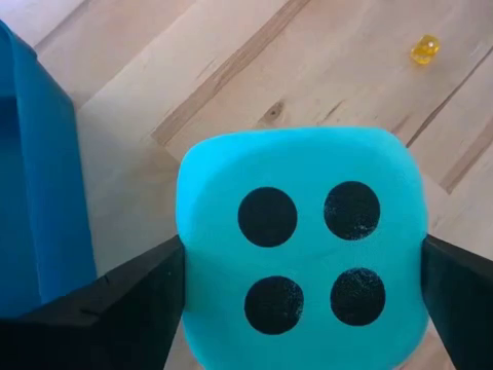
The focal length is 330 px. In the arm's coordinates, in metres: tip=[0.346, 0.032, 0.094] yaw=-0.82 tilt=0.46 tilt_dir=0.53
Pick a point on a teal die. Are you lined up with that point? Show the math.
Teal die: at (302, 215)
Spot straight below the gripper: (304, 245)
Error right in the image ~ -0.003 m
Error up in the image ~ 0.010 m
Image right, in the arm's axes = (cos(yaw), sin(yaw)) = (cos(-0.82), sin(-0.82)) = (0.682, -0.731)
Image up, in the arm's axes = (-sin(yaw), cos(yaw)) = (0.731, 0.682)
Move = error right * image right + error up * image up = -0.003 * (0.682, -0.731) + 0.010 * (0.731, 0.682) = (0.005, 0.009) m
New position = tip + move = (0.346, 0.032) + (0.005, 0.009) = (0.351, 0.041) m
Distance to move = sqrt(0.005**2 + 0.009**2) = 0.010 m
Lined up (within 0.02 m)? 0.010 < 0.02, so yes
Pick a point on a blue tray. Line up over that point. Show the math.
Blue tray: at (16, 235)
Spot straight below the gripper: (304, 245)
Error right in the image ~ -0.158 m
Error up in the image ~ -0.001 m
Image right, in the arm's axes = (cos(yaw), sin(yaw)) = (cos(-0.82), sin(-0.82)) = (0.682, -0.731)
Image up, in the arm's axes = (-sin(yaw), cos(yaw)) = (0.731, 0.682)
Move = error right * image right + error up * image up = -0.158 * (0.682, -0.731) + (-0.001) * (0.731, 0.682) = (-0.108, 0.115) m
New position = tip + move = (0.346, 0.032) + (-0.108, 0.115) = (0.238, 0.147) m
Distance to move = sqrt((-0.108)**2 + 0.115**2) = 0.158 m
Lined up to begin with (within 0.02 m)? 0.158 >= 0.02, so no
